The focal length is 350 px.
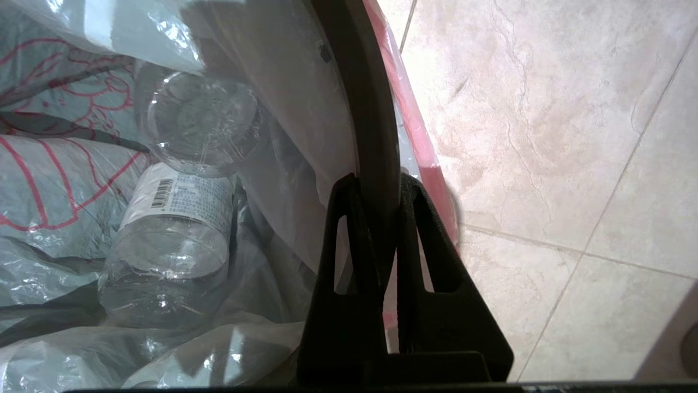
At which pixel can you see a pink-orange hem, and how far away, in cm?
(420,130), 39.3 cm

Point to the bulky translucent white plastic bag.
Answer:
(48,185)

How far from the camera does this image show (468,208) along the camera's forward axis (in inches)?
16.79

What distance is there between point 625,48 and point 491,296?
325 mm

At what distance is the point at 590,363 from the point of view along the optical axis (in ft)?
1.71

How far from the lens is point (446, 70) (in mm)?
371

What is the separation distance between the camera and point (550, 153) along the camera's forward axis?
1.334 ft

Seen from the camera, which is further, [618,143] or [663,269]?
[663,269]

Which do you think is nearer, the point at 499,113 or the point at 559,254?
the point at 499,113

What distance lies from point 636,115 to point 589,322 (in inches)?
11.36

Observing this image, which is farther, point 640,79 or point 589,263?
point 589,263

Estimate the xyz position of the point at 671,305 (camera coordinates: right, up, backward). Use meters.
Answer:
(0.454, -0.151, -0.490)

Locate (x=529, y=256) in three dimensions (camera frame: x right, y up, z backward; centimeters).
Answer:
(23.3, -7.5, -45.3)

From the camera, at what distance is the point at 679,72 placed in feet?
1.23

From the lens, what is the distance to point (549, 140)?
15.79 inches

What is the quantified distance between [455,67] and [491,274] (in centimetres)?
26.5

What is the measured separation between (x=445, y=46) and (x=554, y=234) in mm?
272

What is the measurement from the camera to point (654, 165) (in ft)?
1.36

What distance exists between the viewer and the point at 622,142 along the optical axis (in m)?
0.40
